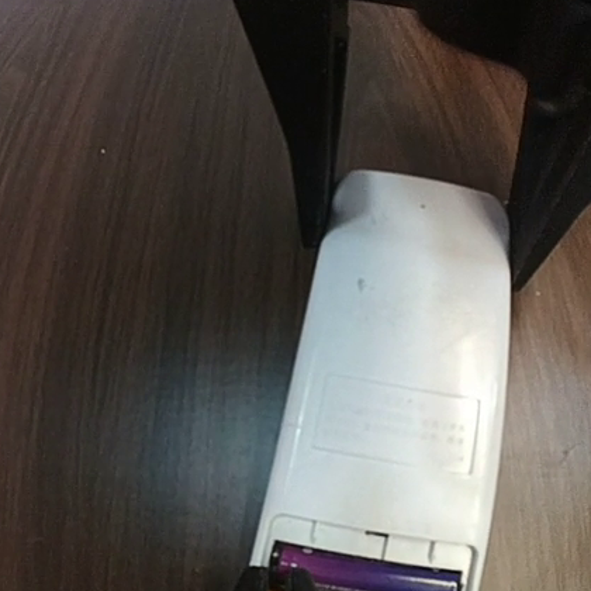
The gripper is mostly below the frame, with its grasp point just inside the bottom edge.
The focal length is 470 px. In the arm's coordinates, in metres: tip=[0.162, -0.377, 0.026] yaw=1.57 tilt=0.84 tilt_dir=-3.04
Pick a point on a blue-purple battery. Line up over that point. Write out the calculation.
Blue-purple battery: at (339, 574)
Where the gripper would land: (279, 586)
Gap right in the image ≈ 0.013 m
Gap up in the image ≈ 0.002 m
Image right, in the arm's axes = (cos(yaw), sin(yaw)) = (cos(1.57), sin(1.57)) = (0.001, 1.000)
Image up, in the arm's axes = (-sin(yaw), cos(yaw)) = (-1.000, 0.001)
Move = gap right * image right + gap up * image up = 0.013 * (0.001, 1.000) + 0.002 * (-1.000, 0.001) = (-0.002, 0.013) m
New position = tip + move = (0.162, -0.377) + (-0.002, 0.013) = (0.160, -0.364) m
Distance to move = sqrt((-0.002)^2 + 0.013^2) = 0.013 m
Lined up before moving (within 0.02 m)? 0.013 < 0.02, so yes
